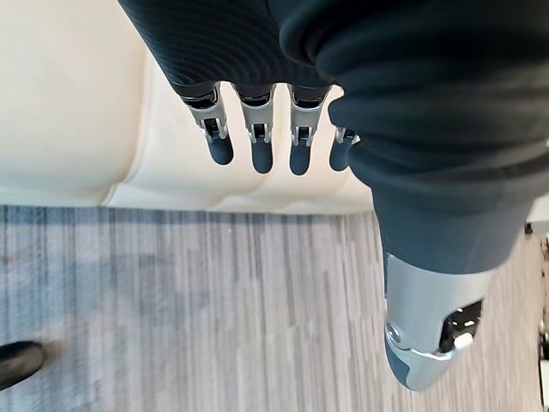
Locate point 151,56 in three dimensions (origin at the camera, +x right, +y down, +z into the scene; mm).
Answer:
(-134, -172, 279)

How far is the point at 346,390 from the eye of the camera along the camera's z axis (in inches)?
41.04

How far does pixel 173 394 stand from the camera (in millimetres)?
623

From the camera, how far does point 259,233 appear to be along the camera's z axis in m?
0.838

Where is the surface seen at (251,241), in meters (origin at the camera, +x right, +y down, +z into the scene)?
(-0.088, 0.058, 0.815)

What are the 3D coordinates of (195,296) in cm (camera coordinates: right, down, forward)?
(-21.5, 18.7, 68.0)

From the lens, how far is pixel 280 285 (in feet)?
2.858

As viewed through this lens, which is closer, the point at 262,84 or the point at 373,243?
the point at 262,84

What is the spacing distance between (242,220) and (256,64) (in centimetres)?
73.1

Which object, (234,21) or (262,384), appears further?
(262,384)

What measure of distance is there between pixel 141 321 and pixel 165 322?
5.4cm

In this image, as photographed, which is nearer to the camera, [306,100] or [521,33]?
[521,33]

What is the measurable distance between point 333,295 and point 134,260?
721 mm

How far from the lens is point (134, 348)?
22.79 inches

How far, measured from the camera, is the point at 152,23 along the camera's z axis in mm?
63

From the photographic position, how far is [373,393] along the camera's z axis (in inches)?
45.75

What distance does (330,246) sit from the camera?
3.485 ft

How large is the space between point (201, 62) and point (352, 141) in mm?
91

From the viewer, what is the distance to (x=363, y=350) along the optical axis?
114.1cm

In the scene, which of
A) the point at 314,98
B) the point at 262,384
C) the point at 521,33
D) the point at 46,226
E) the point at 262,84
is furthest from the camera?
the point at 262,384

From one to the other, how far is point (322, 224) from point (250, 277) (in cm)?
38.8

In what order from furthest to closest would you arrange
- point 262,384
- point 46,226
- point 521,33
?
point 262,384, point 46,226, point 521,33

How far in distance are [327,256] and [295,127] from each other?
0.919m
